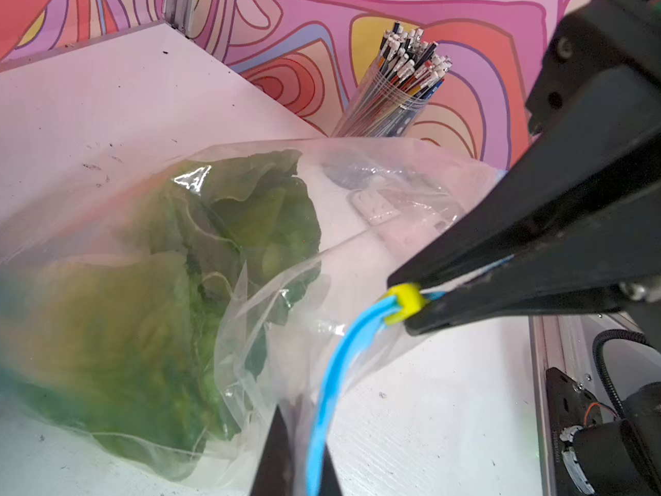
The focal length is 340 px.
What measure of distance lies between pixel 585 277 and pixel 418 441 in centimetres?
29.5

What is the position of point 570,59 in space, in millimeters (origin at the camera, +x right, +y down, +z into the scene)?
(78, -58, 120)

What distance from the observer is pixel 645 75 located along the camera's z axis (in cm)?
10.1

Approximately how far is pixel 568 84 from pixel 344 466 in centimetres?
28.9

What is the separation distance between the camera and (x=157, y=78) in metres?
0.447

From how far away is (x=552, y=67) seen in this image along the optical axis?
0.421 ft

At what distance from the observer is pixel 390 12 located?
486 millimetres

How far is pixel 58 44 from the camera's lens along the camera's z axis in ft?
1.356

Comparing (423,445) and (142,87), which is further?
(142,87)

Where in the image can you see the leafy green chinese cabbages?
(137, 330)

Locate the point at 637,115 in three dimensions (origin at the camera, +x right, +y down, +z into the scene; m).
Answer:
(0.079, -0.033, 0.098)

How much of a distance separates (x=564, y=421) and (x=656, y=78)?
0.444 meters

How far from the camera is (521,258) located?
104mm

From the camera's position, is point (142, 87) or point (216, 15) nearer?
point (142, 87)

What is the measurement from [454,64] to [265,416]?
1.617 feet

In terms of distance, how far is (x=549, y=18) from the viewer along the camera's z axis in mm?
438

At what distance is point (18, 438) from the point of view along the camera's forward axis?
7.97 inches

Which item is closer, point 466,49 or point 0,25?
point 0,25
